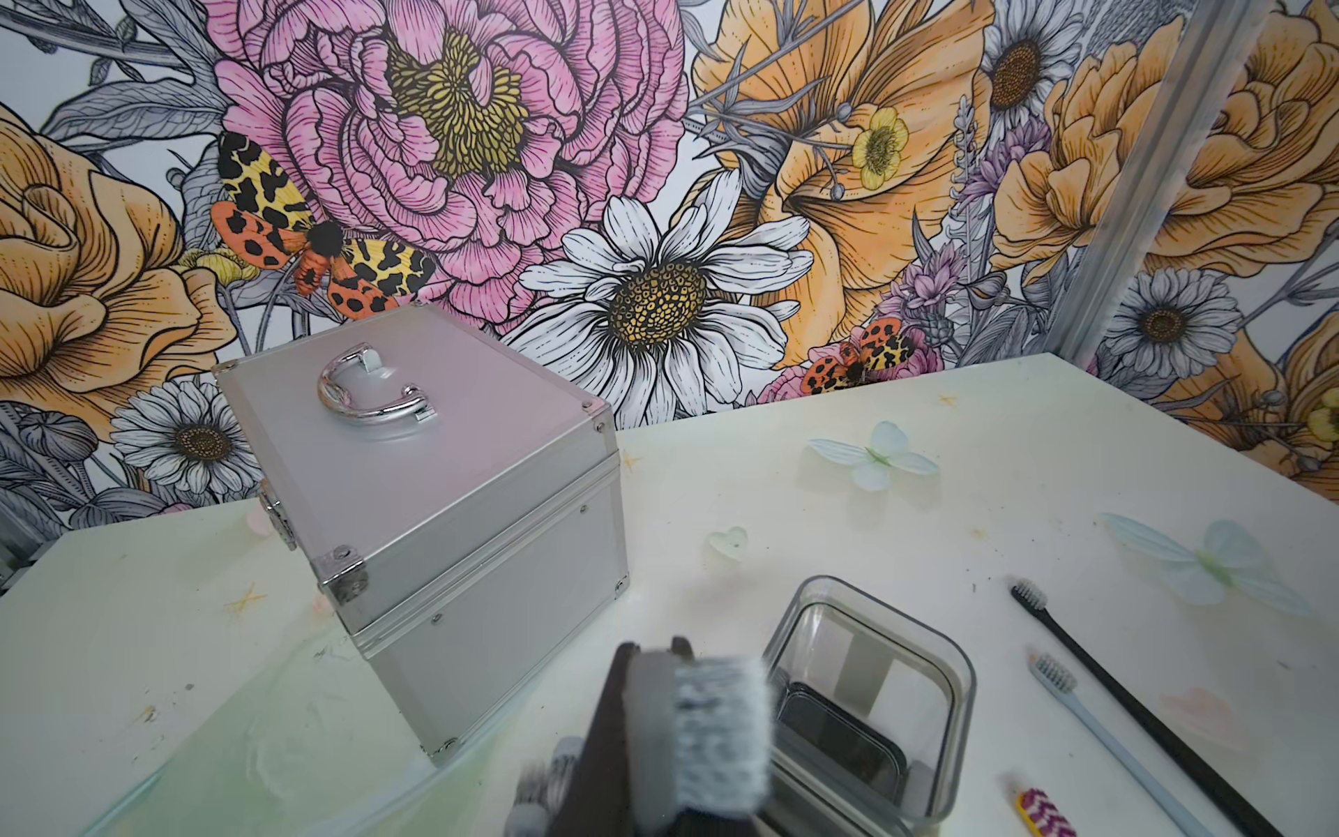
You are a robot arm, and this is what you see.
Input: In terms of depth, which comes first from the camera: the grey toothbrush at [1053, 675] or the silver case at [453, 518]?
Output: silver case
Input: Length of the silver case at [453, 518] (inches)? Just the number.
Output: 10.9
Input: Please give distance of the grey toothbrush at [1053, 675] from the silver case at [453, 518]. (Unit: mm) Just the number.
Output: 370
